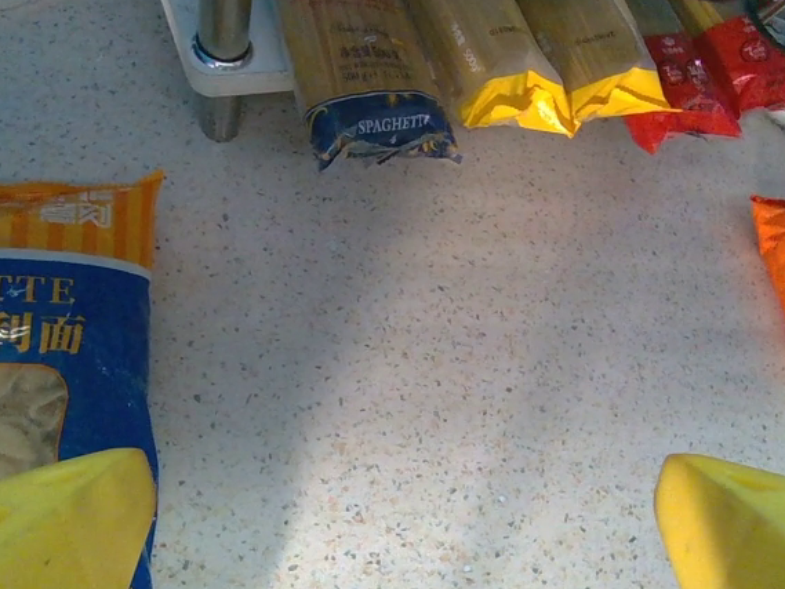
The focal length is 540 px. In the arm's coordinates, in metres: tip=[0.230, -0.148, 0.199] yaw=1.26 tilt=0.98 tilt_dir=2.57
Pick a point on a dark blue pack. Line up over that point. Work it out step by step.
Dark blue pack: pixel (367, 93)
Where the gripper would land: (262, 523)
Error right in the image ≈ 0.016 m
Error up in the image ≈ 0.187 m
Image right, in the arm's axes = (cos(yaw), sin(yaw)) = (cos(1.26), sin(1.26)) = (0.306, 0.952)
Image up, in the arm's axes = (-sin(yaw), cos(yaw)) = (-0.952, 0.306)
Move = error right · image right + error up · image up = 0.016 · (0.306, 0.952) + 0.187 · (-0.952, 0.306) = (-0.173, 0.072) m
Goal = tip + move = (0.230, -0.148) + (-0.173, 0.072) = (0.057, -0.076) m
Length of the move = √((-0.173)² + 0.072²) = 0.187 m
Lined up to begin with (within 0.02 m)? 0.187 ≥ 0.02, so no
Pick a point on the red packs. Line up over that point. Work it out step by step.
Red packs: pixel (684, 79)
Where the gripper would land: (262, 523)
Error right in the image ≈ 0.226 m
Error up in the image ≈ 0.266 m
Image right, in the arm's axes = (cos(yaw), sin(yaw)) = (cos(1.26), sin(1.26)) = (0.306, 0.952)
Image up, in the arm's axes = (-sin(yaw), cos(yaw)) = (-0.952, 0.306)
Move = error right · image right + error up · image up = 0.226 · (0.306, 0.952) + 0.266 · (-0.952, 0.306) = (-0.184, 0.297) m
Goal = tip + move = (0.230, -0.148) + (-0.184, 0.297) = (0.046, 0.149) m
Length of the move = √((-0.184)² + 0.297²) = 0.349 m
Lined up to begin with (within 0.02 m)? 0.349 ≥ 0.02, so no
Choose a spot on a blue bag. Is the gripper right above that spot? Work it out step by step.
Blue bag: pixel (36, 355)
Where the gripper would land: (262, 523)
Error right in the image ≈ -0.099 m
Error up in the image ≈ 0.055 m
Image right, in the arm's axes = (cos(yaw), sin(yaw)) = (cos(1.26), sin(1.26)) = (0.306, 0.952)
Image up, in the arm's axes = (-sin(yaw), cos(yaw)) = (-0.952, 0.306)
Move = error right · image right + error up · image up = -0.099 · (0.306, 0.952) + 0.055 · (-0.952, 0.306) = (-0.083, -0.077) m
Goal = tip + move = (0.230, -0.148) + (-0.083, -0.077) = (0.147, -0.225) m
Length of the move = √((-0.083)² + (-0.077)²) = 0.113 m
Lined up (within 0.02 m)? 0.113 ≥ 0.02, so no
